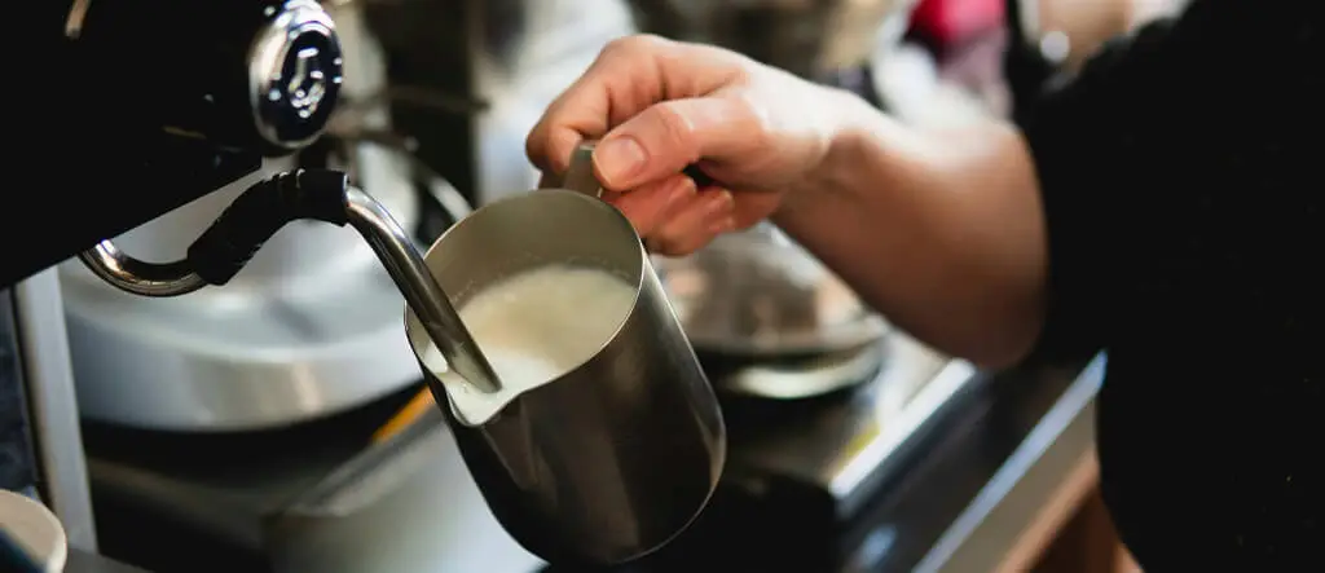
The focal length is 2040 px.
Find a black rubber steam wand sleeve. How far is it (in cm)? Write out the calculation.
Pixel: (267, 219)
Opposite edges: (189, 264), (344, 175)
Size in pixels = √((344 − 189)² + (264 − 175)²) = 179 px
Physical size ≈ 6.5 cm
Distance = focal length × physical size / size in pixels = 2040 × 6.5 / 179 = 74.1 cm
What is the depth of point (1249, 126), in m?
1.07
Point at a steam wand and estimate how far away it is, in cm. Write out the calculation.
Pixel: (277, 214)
Opposite edges: (83, 252), (448, 296)
Size in pixels = √((448 − 83)² + (296 − 252)²) = 368 px
Physical size ≈ 13.6 cm
Distance = focal length × physical size / size in pixels = 2040 × 13.6 / 368 = 75.4 cm
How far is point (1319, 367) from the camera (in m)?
1.00
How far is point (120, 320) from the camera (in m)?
0.97
